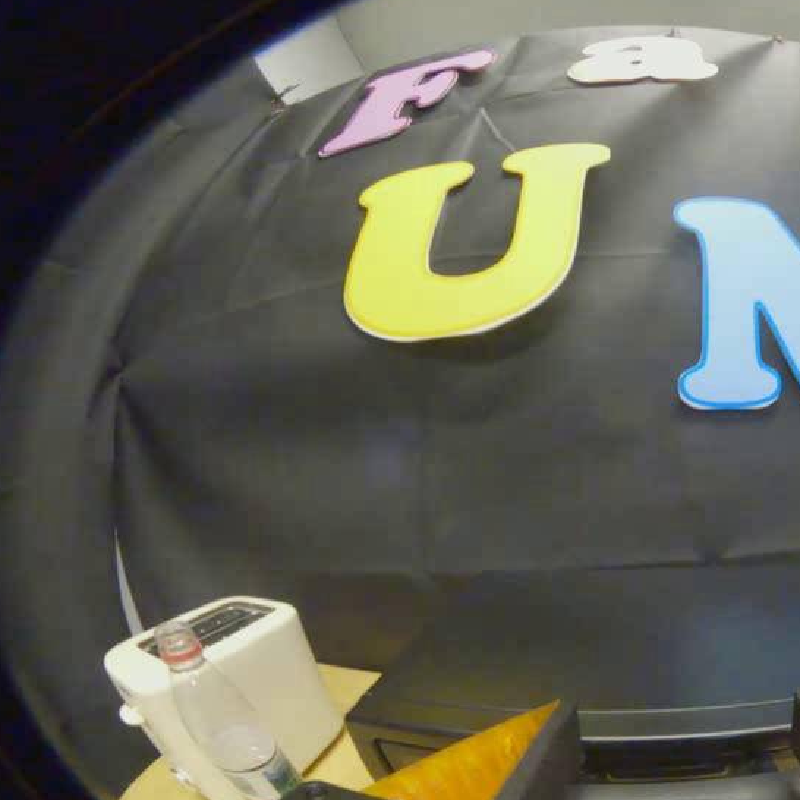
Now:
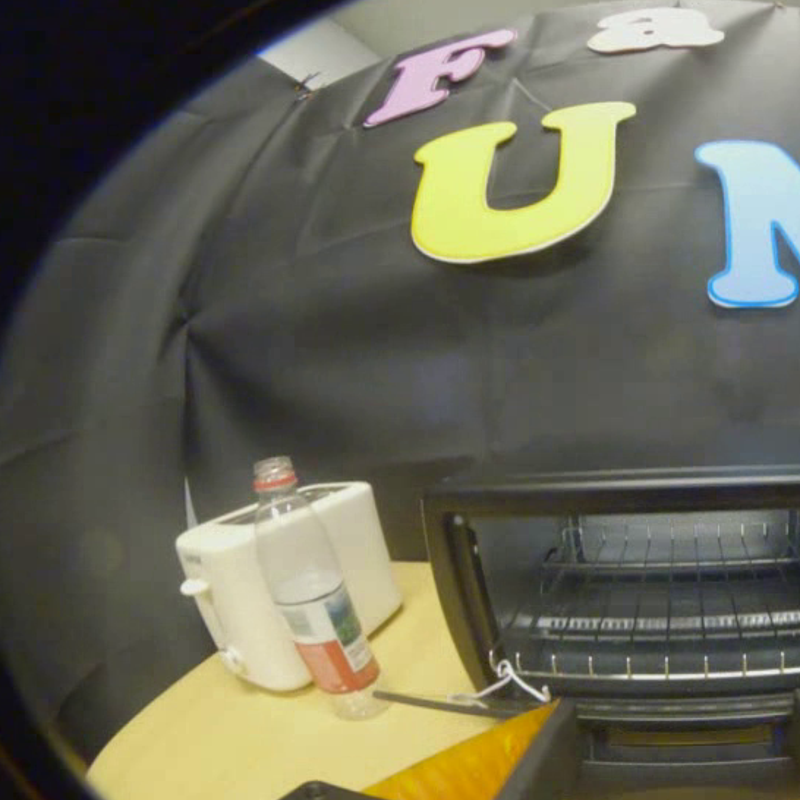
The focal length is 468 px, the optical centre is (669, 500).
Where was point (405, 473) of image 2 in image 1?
[336, 590]
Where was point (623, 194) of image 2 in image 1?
[588, 261]
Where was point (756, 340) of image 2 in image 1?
[731, 450]
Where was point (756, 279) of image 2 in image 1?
[735, 374]
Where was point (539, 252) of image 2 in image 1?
[485, 333]
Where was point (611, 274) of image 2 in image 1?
[569, 363]
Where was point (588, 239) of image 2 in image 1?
[543, 318]
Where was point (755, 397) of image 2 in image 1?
[727, 514]
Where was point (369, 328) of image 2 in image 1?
[297, 410]
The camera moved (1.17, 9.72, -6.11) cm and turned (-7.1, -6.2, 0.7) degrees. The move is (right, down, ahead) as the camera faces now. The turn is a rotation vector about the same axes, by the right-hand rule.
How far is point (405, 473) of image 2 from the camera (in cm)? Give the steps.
In image 1: (336, 590)
Lens distortion: too large to triangulate
Depth by eye: about 57.7 cm
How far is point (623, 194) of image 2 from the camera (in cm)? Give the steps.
In image 1: (588, 261)
Lens distortion: too large to triangulate
Depth by eye: about 49.5 cm
